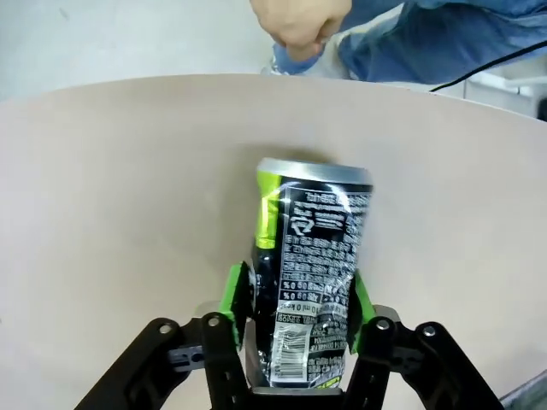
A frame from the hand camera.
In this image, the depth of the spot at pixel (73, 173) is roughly 13.9 centimeters.
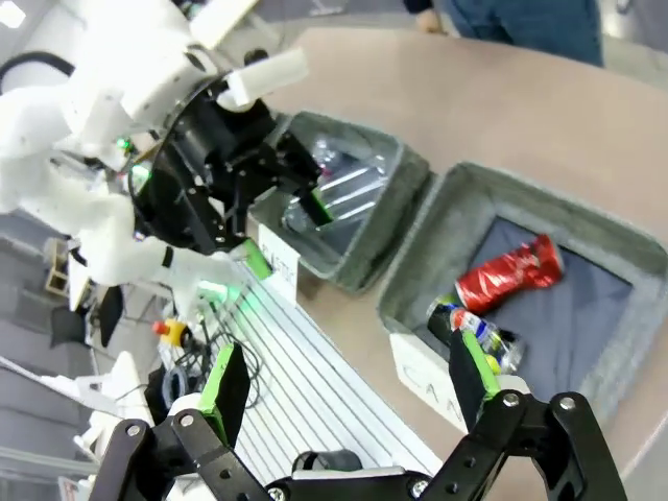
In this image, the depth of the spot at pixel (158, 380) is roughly 105.0 centimeters.
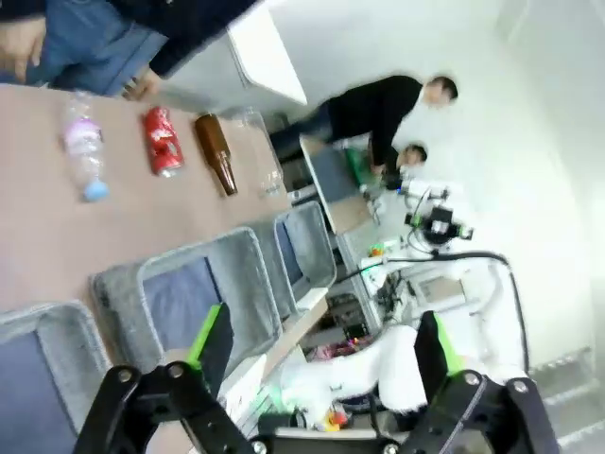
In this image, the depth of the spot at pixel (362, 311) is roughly 211.2 centimeters.
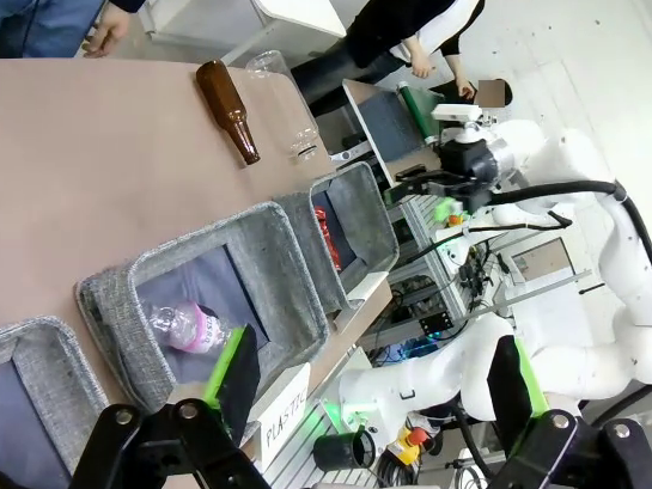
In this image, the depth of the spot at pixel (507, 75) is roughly 328.0 centimeters.
